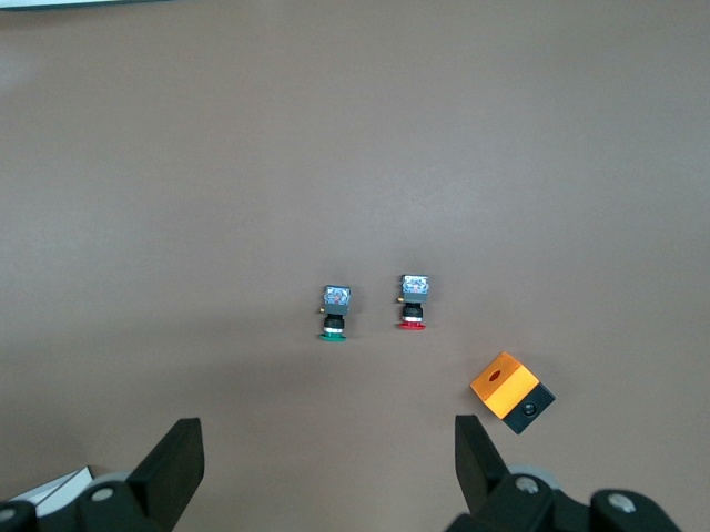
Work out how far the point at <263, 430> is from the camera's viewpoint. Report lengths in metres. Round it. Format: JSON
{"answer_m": 0.64}
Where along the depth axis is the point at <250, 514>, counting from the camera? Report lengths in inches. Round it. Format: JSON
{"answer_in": 25}
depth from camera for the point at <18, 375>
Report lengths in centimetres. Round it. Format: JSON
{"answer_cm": 63}
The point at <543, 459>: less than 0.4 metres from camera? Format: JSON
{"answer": false}
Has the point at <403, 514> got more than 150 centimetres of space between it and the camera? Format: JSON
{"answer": false}
